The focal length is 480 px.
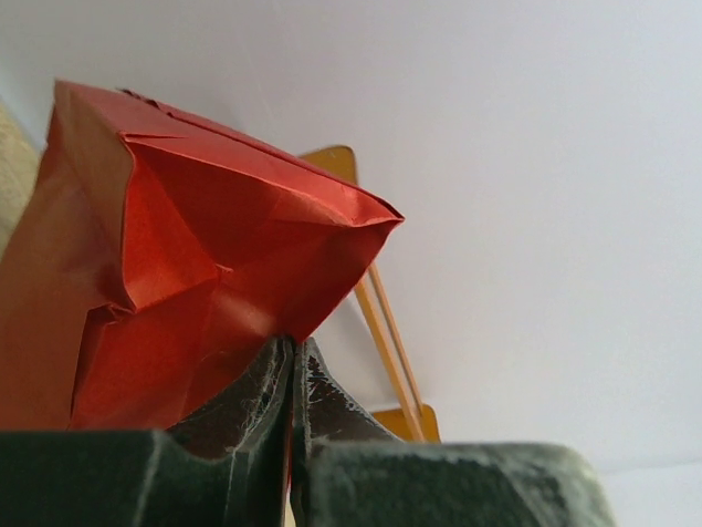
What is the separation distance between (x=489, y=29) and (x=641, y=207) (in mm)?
265

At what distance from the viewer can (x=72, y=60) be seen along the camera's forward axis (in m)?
0.425

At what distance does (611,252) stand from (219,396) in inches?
22.87

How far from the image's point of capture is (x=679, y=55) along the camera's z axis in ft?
1.439

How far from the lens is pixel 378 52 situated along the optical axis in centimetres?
43.3

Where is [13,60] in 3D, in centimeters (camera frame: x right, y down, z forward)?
(-31.6, -19.0, 42.2)

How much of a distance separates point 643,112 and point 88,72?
20.78 inches

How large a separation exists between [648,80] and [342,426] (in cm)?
50.0

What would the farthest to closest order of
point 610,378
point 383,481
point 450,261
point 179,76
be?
point 610,378, point 450,261, point 179,76, point 383,481

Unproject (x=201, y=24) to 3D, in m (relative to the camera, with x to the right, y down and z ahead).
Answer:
(-0.133, -0.212, 0.414)

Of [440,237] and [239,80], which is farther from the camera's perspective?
[440,237]

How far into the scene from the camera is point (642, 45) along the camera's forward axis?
0.433m

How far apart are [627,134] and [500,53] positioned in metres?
0.157

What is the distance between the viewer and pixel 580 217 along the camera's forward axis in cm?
54.0

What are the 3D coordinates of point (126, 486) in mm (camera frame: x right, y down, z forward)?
(-15, 15, 30)

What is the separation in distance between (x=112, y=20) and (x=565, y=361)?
68.3cm

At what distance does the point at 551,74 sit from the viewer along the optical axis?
1.462 feet

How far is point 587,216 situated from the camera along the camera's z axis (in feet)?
1.771

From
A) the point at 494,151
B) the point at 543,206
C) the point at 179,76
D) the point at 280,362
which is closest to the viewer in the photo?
the point at 280,362

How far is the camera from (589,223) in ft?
1.789

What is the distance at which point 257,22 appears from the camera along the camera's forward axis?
0.415m

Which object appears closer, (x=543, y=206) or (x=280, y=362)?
(x=280, y=362)

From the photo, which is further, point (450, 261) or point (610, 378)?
point (610, 378)
